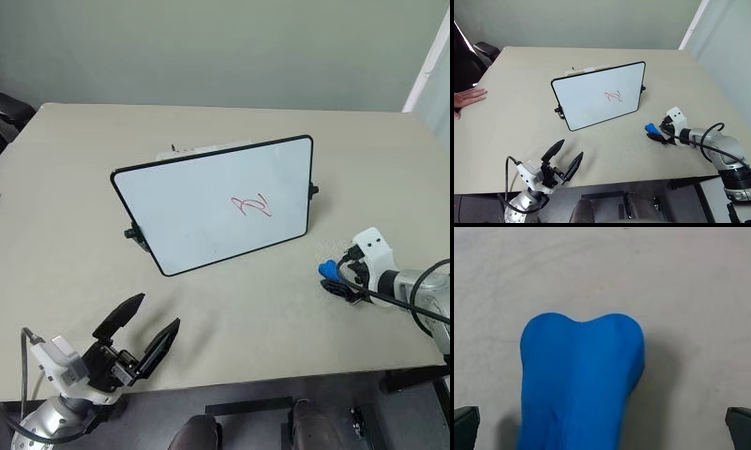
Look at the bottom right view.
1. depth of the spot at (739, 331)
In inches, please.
5.0 inches
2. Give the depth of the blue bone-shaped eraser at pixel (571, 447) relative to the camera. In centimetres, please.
9.1 centimetres
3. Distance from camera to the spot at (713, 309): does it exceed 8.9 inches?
No
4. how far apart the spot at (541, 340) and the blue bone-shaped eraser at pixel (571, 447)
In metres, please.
0.034 metres
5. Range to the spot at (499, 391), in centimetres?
12.2 centimetres
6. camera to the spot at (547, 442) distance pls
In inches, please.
3.7 inches
